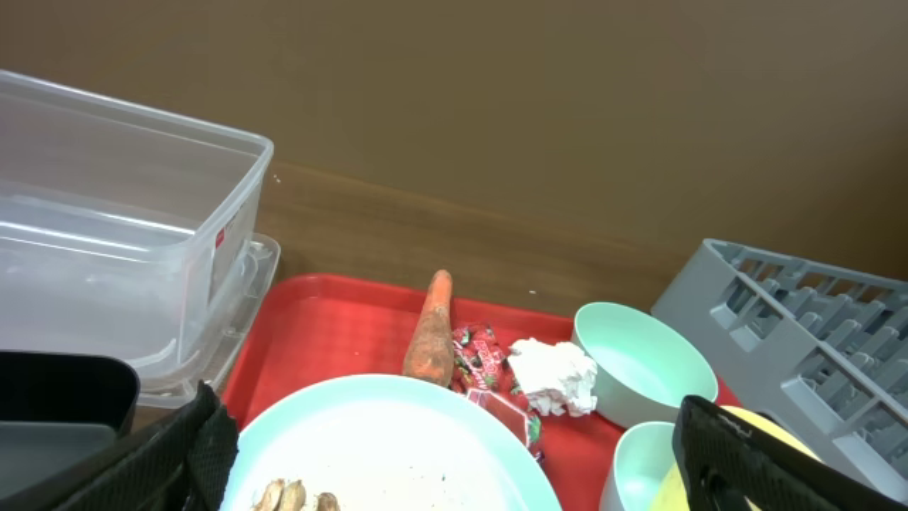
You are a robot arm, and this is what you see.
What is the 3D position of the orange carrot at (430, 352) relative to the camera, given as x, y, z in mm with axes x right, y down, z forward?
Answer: (-17, 65, 316)
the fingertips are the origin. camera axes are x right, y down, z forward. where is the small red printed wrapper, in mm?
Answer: (23, 59, 248)
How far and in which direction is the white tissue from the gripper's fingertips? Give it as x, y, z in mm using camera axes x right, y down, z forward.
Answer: (72, 46, 236)
